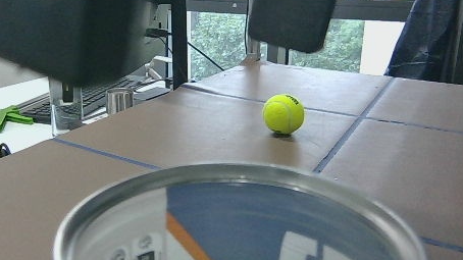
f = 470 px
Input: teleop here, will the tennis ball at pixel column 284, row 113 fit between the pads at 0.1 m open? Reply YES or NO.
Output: YES
